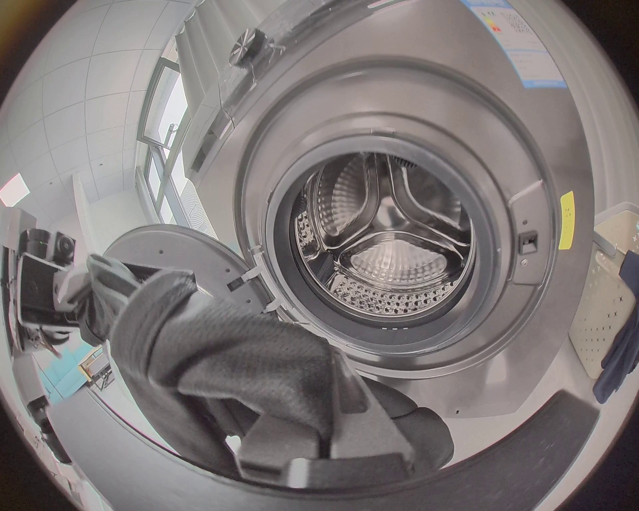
depth from camera for point <181, 200>
In centimetres, please.
196.2 centimeters.
ok so point <276, 109> and point <331, 273>, which one is further away from the camera in this shot
Point <331, 273>.
I'd like the distance from the camera to the drum seen at <392, 252>. In centimetres, please.
47.8 centimeters.
Camera-to-point <355, 334> range? In centimetres, please.
29.4 centimeters.
Tell me the distance from the viewpoint to point <452, 119>. In centimetres, please.
9.8 centimeters.
Length of the straight line joining point <181, 200> and the drum seen at <392, 252>? In centimetres, please.
271.9 centimeters.
Distance of point <168, 238> from camera < 10 centimeters?
No.
